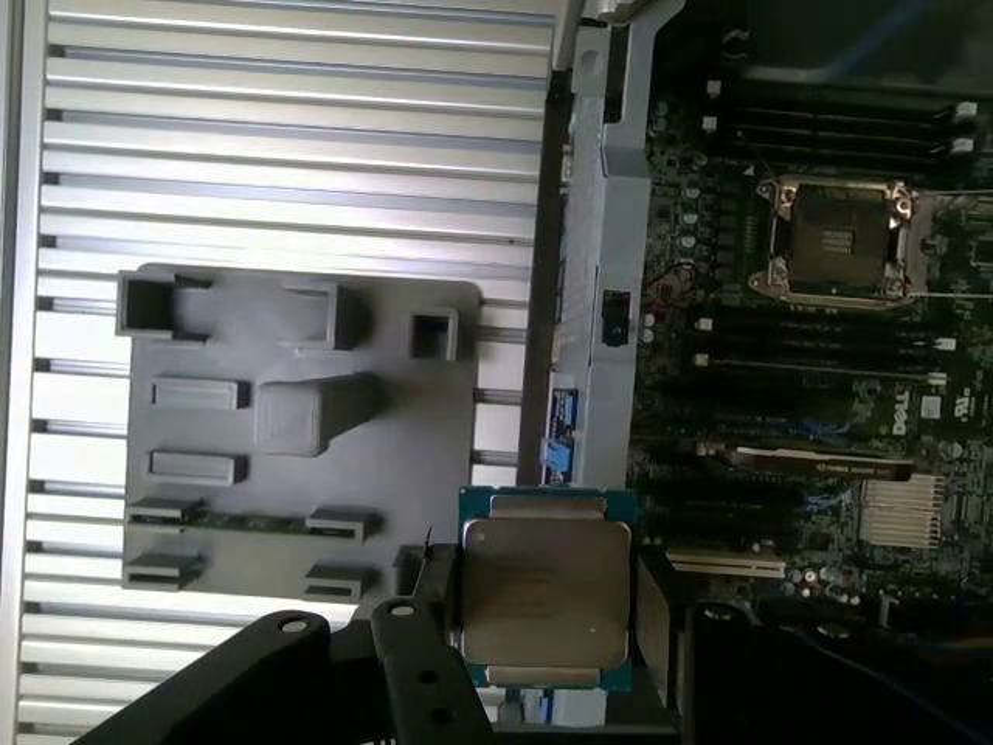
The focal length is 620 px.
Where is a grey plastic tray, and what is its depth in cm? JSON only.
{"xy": [301, 418], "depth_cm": 24.8}
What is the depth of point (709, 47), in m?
0.329
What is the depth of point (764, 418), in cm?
37.0
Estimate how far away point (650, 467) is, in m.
0.372
